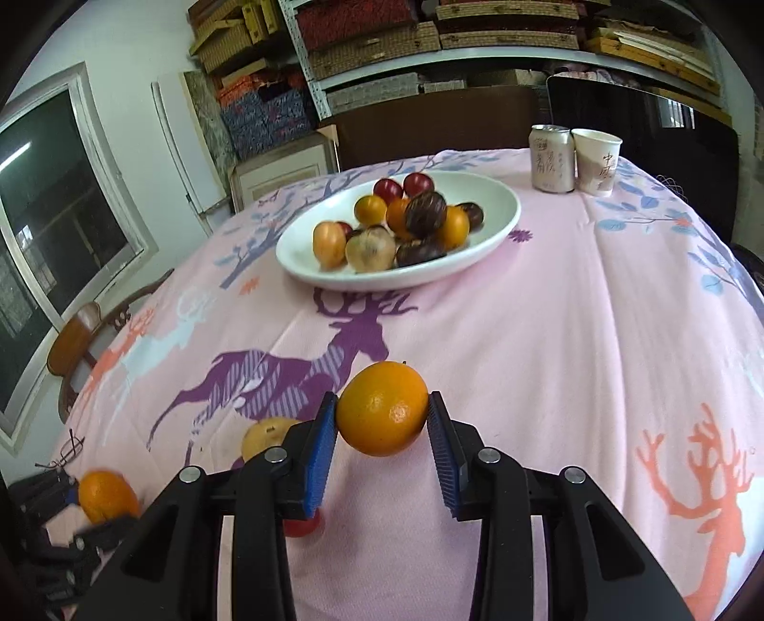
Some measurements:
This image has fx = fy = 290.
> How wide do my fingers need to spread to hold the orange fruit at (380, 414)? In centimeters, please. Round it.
About 3 centimeters.
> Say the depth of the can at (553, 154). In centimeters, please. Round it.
Approximately 28 centimeters.
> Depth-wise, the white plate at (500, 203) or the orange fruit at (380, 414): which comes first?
The orange fruit is closer to the camera.
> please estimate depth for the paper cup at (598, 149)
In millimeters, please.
Approximately 242 millimeters.
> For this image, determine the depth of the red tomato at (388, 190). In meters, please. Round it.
I'd say 0.35 meters.
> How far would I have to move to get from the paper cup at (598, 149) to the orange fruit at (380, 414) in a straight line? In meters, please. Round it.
Approximately 0.39 meters.
